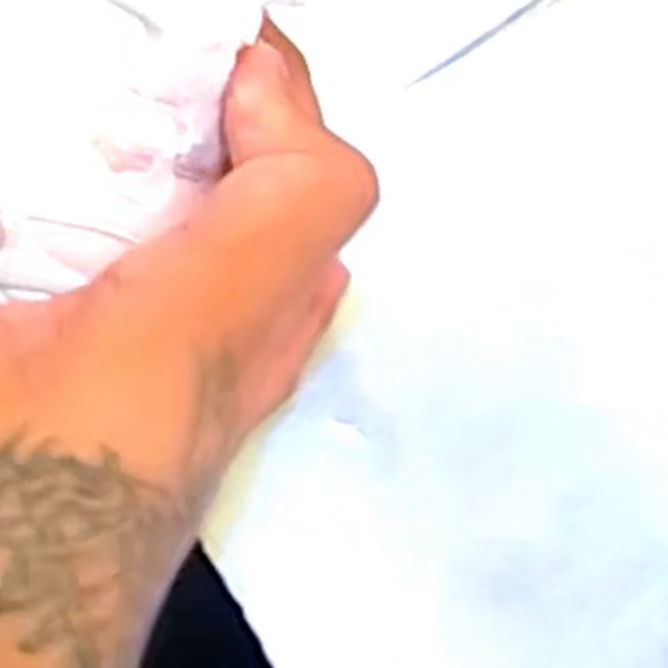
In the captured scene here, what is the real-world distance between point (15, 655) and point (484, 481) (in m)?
0.156

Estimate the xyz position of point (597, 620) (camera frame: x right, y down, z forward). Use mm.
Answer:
(69, 75, 349)

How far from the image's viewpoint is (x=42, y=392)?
0.777ft

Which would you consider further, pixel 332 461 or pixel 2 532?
pixel 332 461

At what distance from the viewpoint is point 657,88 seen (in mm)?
384

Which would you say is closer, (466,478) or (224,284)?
(224,284)

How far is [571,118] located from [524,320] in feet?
0.209

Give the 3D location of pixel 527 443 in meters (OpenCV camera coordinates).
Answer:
(0.053, 0.030, 0.361)

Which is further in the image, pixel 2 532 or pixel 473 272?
pixel 473 272

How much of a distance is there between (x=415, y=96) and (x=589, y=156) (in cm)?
5.4

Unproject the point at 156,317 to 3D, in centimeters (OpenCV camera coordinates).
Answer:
(-3.3, -0.3, 24.5)

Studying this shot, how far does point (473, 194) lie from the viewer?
38.0 cm

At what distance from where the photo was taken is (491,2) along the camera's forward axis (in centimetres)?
39.7

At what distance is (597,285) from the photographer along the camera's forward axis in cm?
37.0

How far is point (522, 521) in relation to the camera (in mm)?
358

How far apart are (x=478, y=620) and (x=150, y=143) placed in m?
0.158

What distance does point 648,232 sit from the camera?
14.69 inches

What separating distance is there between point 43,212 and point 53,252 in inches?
0.42

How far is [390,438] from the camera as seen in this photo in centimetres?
36.7

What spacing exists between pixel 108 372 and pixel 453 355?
0.490ft

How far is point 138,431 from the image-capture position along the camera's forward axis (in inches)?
9.52
